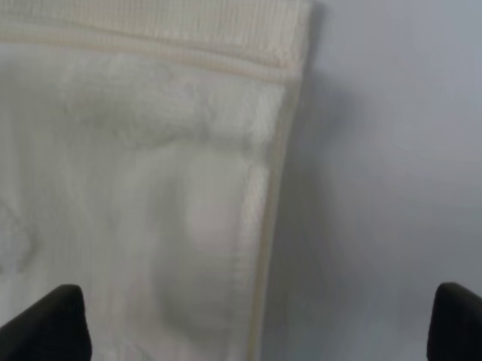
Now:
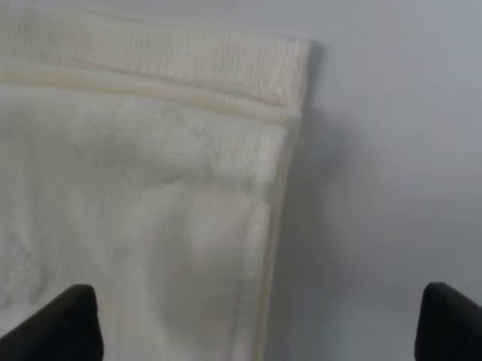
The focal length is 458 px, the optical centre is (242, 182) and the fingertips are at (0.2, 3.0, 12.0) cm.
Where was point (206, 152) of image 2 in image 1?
[201, 111]
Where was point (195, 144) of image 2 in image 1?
[189, 103]
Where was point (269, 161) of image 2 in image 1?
[268, 120]
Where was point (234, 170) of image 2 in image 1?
[231, 129]
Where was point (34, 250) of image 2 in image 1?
[22, 214]
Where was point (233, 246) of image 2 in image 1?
[230, 213]
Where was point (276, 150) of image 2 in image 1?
[274, 109]
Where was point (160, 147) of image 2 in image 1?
[152, 106]
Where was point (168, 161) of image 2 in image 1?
[161, 120]
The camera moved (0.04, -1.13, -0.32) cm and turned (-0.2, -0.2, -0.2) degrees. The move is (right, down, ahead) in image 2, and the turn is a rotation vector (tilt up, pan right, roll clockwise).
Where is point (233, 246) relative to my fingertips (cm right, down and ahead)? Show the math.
Same point in image 1: (230, 213)
Lens distortion: small
Without the rotation = (230, 213) rotated by (0.2, 0.2, 0.2) degrees = (231, 211)
Disparity in y = 211 - 246 = -35 px
Pixels from centre = 211 - 182 = 29 px
Depth = (focal length * move down - pixels from centre * move ahead) / disparity = (458 * (-1.13) - 29 * (-0.32)) / (-35) = (-517.54 - (-9.28)) / (-35) = -508.26 / (-35) = 14.5 cm
Right of the camera = (x - centre x) * depth / focal length = (233 - 242) * 14.5 / 458 = -0.3 cm
Down from the camera = (y - centre y) * depth / focal length = (246 - 182) * 14.5 / 458 = 2.0 cm
Offset = (right, down, depth) - fingertips = (-0.3, 2.0, 14.5) - (0.2, 3.0, 12.0) = (-0.5, -1.0, 2.5) cm
Is that point where the fingertips would close? no
